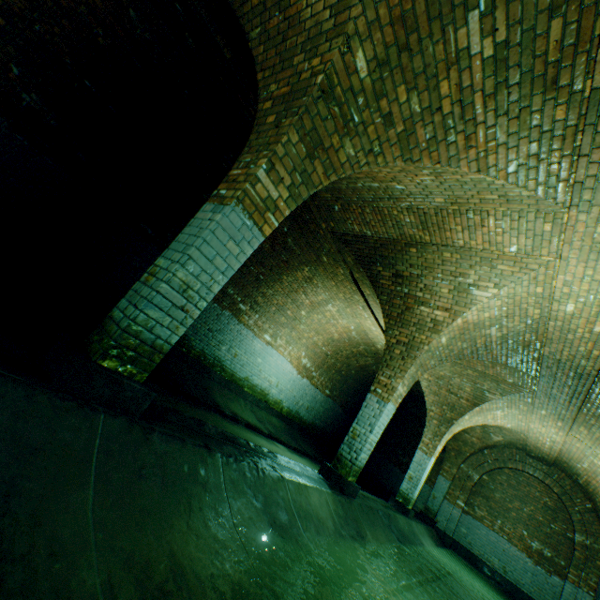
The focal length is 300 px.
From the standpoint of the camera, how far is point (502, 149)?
3229 mm

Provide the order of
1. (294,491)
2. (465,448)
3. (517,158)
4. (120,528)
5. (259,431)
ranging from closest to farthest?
(120,528)
(517,158)
(294,491)
(259,431)
(465,448)

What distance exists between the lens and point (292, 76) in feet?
9.46

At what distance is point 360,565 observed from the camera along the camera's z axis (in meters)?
3.72

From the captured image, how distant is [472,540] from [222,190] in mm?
15363

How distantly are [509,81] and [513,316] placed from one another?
4039mm

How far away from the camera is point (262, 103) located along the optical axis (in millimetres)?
3154

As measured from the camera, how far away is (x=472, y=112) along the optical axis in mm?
2988

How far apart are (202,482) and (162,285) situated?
1.67 metres

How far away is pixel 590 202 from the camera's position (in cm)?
325

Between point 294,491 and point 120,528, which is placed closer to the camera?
point 120,528

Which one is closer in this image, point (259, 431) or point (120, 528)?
point (120, 528)

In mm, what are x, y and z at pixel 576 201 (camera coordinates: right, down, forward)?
(3049, -1092, 3312)

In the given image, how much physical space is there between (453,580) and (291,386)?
6.92m

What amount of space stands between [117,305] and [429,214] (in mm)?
4514

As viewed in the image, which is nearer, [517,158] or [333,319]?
[517,158]

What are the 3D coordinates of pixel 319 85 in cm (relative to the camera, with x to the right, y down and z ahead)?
(17, -187, 261)

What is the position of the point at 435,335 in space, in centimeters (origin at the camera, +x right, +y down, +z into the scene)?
(266, 69, 588)

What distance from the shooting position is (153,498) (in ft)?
6.57

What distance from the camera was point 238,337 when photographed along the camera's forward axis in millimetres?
9266

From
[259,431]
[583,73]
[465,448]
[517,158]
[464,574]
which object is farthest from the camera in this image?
[465,448]

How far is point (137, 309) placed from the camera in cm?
228

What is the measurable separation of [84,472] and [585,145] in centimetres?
482
